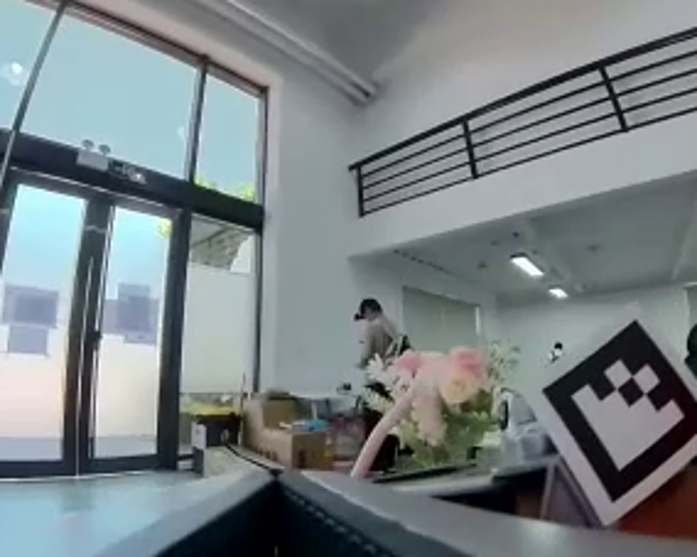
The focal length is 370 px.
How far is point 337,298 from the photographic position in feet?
14.496

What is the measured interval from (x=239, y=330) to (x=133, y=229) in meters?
1.437

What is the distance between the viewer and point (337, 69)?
14.893ft

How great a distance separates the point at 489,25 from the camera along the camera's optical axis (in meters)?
3.895

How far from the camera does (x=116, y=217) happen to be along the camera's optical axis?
279.1cm

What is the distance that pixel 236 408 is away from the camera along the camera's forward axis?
3285 millimetres

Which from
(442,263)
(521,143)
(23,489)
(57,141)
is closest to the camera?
(23,489)

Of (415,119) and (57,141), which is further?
(415,119)

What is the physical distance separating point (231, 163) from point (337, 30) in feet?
9.439

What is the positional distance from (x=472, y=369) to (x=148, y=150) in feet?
12.003

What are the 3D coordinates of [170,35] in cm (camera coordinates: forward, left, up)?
(334.3, 183.5, 270.5)

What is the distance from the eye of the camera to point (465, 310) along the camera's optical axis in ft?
24.622

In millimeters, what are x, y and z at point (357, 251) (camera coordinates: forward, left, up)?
(4720, -112, 344)

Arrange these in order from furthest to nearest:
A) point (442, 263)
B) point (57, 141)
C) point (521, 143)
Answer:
1. point (442, 263)
2. point (521, 143)
3. point (57, 141)

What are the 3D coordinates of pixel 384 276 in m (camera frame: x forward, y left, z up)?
(5.231, -0.500, 0.036)

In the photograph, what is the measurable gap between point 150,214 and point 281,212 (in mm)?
1384

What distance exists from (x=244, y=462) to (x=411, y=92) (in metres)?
4.589

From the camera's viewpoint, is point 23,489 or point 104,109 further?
point 104,109

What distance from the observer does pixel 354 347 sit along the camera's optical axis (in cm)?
453.0

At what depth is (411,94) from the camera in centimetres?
456.2

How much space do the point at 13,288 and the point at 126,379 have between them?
1.177m

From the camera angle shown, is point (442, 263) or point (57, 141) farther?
point (442, 263)

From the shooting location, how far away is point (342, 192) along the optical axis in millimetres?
4772
